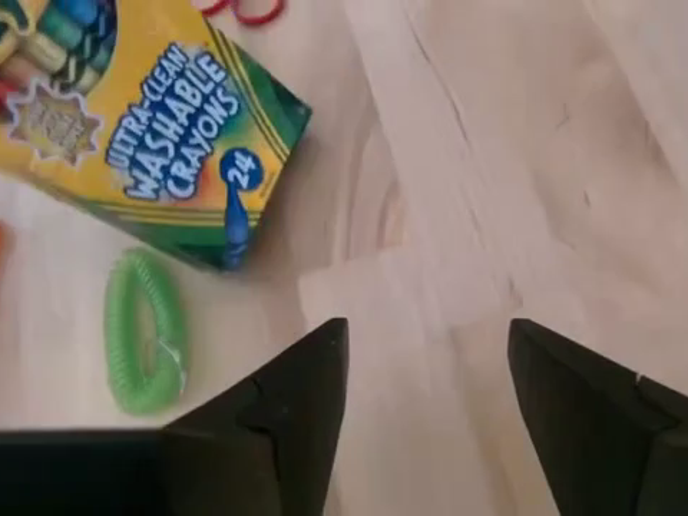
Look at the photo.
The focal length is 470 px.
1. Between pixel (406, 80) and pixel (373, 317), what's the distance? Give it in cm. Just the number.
9.8
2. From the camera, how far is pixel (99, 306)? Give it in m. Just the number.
0.195
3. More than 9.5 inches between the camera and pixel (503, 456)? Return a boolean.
false
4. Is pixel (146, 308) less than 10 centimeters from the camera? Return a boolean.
false
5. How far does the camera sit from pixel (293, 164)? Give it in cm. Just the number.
19.1
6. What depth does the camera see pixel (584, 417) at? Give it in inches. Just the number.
2.7
